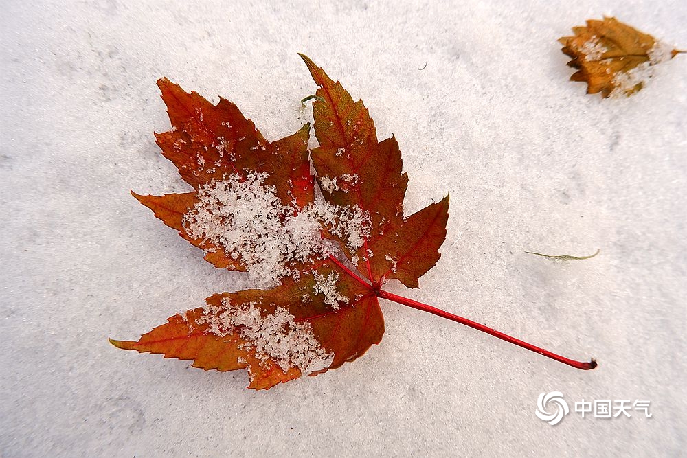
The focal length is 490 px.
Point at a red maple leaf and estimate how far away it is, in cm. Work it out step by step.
Location: (293, 237)
Opposite edges: (165, 79), (578, 367)
Apparent size = √((578 − 165)² + (367 − 79)²) = 504 px
Physical size ≈ 9.9 cm
Depth = focal length × physical size / apparent size = 490 × 9.9 / 504 = 9.6 cm
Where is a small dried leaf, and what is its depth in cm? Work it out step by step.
Location: (613, 57)
Opposite edges: (562, 50), (681, 51)
Apparent size = √((681 − 562)² + (51 − 50)²) = 119 px
Physical size ≈ 2.7 cm
Depth = focal length × physical size / apparent size = 490 × 2.7 / 119 = 11.1 cm
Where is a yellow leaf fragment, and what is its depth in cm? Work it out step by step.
Location: (564, 256)
Opposite edges: (525, 252), (600, 252)
Apparent size = 600 − 525 = 75 px
Physical size ≈ 1.6 cm
Depth = focal length × physical size / apparent size = 490 × 1.6 / 75 = 10.5 cm
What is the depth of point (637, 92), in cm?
11.3
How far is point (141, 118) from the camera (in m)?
0.111
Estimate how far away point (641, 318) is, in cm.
10.8
